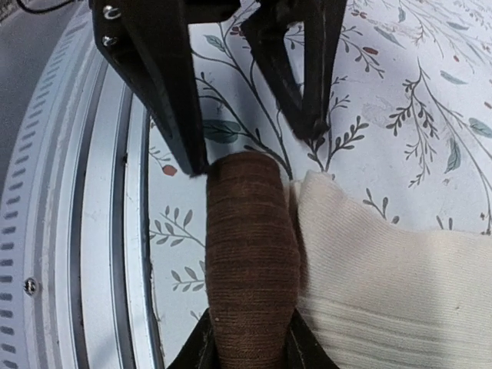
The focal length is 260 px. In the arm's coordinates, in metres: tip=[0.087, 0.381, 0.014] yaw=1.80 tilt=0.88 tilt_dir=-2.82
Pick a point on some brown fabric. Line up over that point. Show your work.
Brown fabric: pixel (251, 259)
Where the gripper would land: (250, 316)
Error right in the image ≈ 0.005 m
Error up in the image ≈ 0.019 m
Image right, in the arm's axes = (cos(yaw), sin(yaw)) = (cos(1.80), sin(1.80)) = (-0.227, 0.974)
Image up, in the arm's axes = (-sin(yaw), cos(yaw)) = (-0.974, -0.227)
Move = error right · image right + error up · image up = 0.005 · (-0.227, 0.974) + 0.019 · (-0.974, -0.227) = (-0.020, 0.001) m
Target = tip + move = (0.087, 0.381) + (-0.020, 0.001) = (0.067, 0.382) m
Distance to move = √((-0.020)² + 0.001²) = 0.02002 m
Lined up already (within 0.02 m)? 0.02002 ≥ 0.02, so no
